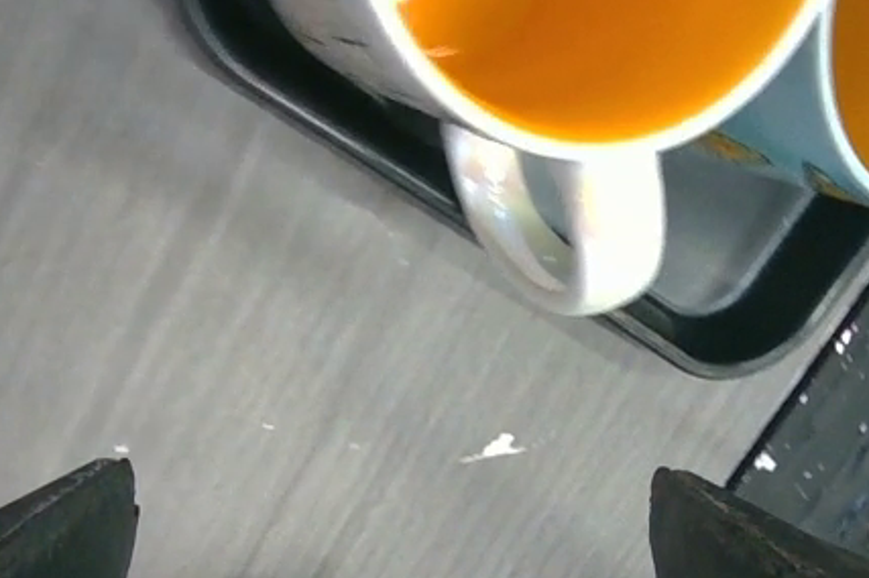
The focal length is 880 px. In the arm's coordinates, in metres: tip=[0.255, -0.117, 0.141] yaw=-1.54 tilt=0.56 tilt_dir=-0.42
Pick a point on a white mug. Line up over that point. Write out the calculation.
White mug: pixel (635, 43)
Spot straight below the gripper: (282, 282)
Error right in the picture ~ 0.068 m
Error up in the picture ~ 0.068 m
Picture right, in the arm's axes = (cos(yaw), sin(yaw)) = (cos(-1.54), sin(-1.54)) = (0.031, -1.000)
Picture up, in the arm's axes = (-sin(yaw), cos(yaw)) = (1.000, 0.031)
Move = error right * picture right + error up * picture up = 0.068 * (0.031, -1.000) + 0.068 * (1.000, 0.031) = (0.070, -0.066) m
New position = tip + move = (0.255, -0.117) + (0.070, -0.066) = (0.325, -0.183) m
Length of the move = sqrt(0.070**2 + (-0.066)**2) = 0.096 m
Lined up before moving (within 0.02 m)? 0.096 >= 0.02, so no
